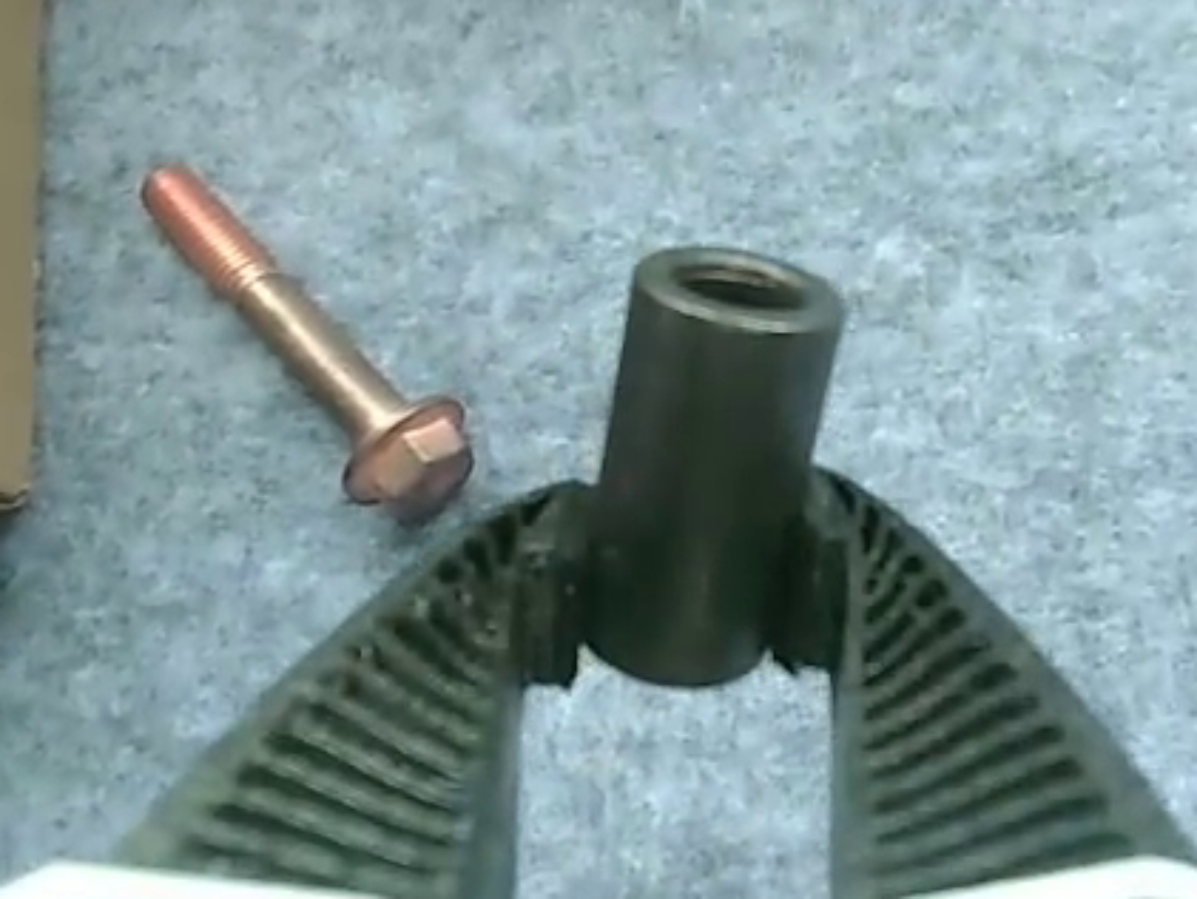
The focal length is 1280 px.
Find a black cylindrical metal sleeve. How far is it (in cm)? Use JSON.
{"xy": [729, 328], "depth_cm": 10.4}
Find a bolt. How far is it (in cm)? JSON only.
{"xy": [413, 456], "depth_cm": 18.5}
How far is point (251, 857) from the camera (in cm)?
7.9
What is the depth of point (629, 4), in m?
0.223
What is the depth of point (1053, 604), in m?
0.186
